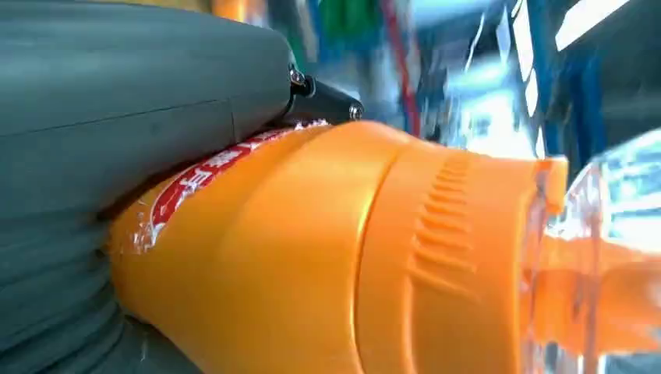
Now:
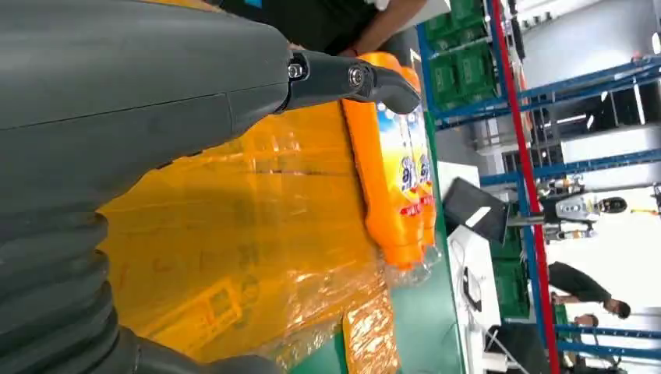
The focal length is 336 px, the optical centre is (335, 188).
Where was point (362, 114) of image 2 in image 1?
hidden
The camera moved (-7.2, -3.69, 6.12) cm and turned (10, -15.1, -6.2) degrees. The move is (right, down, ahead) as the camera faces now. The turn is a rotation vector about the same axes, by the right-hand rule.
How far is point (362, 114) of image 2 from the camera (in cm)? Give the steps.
In image 1: hidden, so can't triangulate
Estimated depth ≈ 41.0 cm
